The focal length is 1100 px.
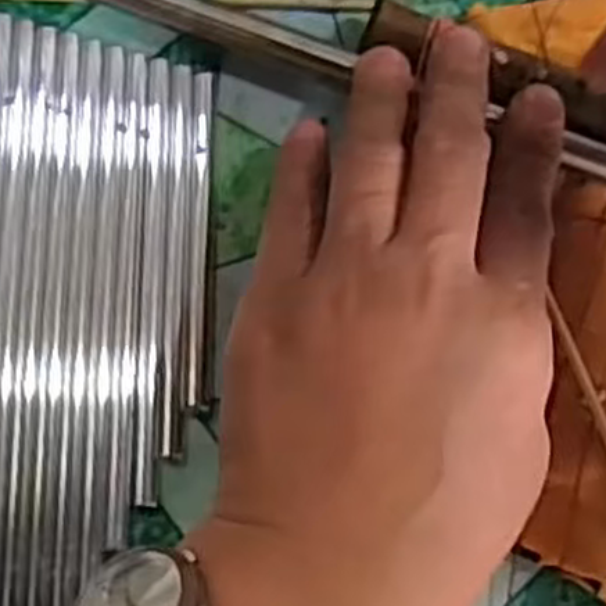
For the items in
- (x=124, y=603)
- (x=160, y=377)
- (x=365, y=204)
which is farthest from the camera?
(x=160, y=377)

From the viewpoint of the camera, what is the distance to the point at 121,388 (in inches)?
11.77

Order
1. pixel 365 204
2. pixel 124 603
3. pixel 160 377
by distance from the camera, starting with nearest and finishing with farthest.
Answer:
pixel 124 603 < pixel 365 204 < pixel 160 377

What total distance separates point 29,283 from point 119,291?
0.025m

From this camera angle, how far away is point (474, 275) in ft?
0.878

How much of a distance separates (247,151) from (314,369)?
9.4 cm

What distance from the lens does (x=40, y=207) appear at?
0.308 metres

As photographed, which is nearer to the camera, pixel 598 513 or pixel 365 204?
pixel 365 204

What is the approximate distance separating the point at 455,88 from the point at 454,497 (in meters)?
0.112

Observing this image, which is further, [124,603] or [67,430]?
[67,430]

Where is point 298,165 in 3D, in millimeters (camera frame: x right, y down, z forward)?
(-1, -36, 293)

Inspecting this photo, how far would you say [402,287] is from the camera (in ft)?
0.842

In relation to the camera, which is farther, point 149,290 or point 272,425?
point 149,290

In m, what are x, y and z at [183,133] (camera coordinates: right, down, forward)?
(-0.034, -0.048, 0.317)

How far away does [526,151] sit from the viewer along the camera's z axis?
1.006ft

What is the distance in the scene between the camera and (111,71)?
1.048ft

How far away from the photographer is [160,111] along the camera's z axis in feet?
1.043

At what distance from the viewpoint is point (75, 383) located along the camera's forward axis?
298 millimetres

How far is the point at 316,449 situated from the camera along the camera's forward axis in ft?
0.815

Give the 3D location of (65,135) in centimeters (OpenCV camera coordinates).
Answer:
(-6.7, -4.7, 31.3)

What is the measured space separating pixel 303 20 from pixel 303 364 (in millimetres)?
125
